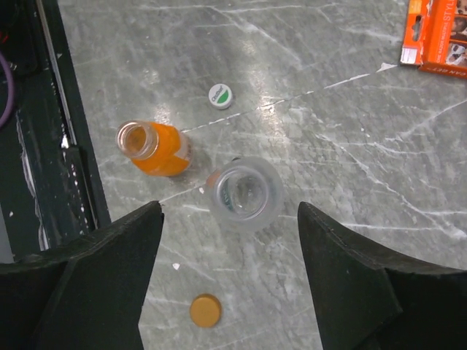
Q: Which item needs a wide doorway for the arm to carry it through, the white cap at <221, 96> or the bottle at <156, 147>?
A: the bottle
Q: Is it a mistake to think the bottle at <156, 147> is larger in real life than the white cap at <221, 96>?
A: no
